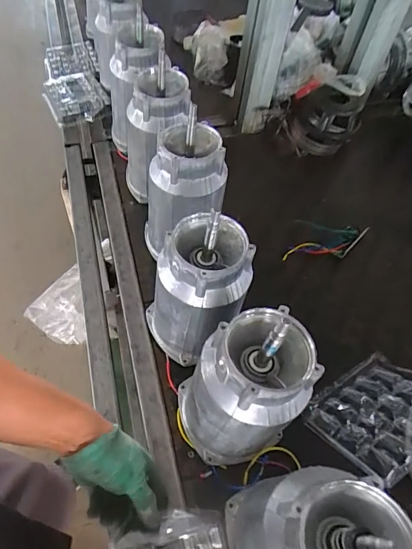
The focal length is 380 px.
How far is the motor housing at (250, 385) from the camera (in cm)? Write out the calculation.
Edge pixels: (299, 323), (195, 452)
Actual size ~ 19.5 cm
Apparent size = sqrt((299 - 195)**2 + (452 - 323)**2) = 166 px
Distance from the camera = focal length * actual size / apparent size = 380 * 19.5 / 166 = 44.6 cm
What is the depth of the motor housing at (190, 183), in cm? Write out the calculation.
Edge pixels: (165, 129), (156, 259)
Actual size ~ 21.5 cm
Apparent size = sqrt((165 - 156)**2 + (259 - 129)**2) = 130 px
Distance from the camera = focal length * actual size / apparent size = 380 * 21.5 / 130 = 62.8 cm
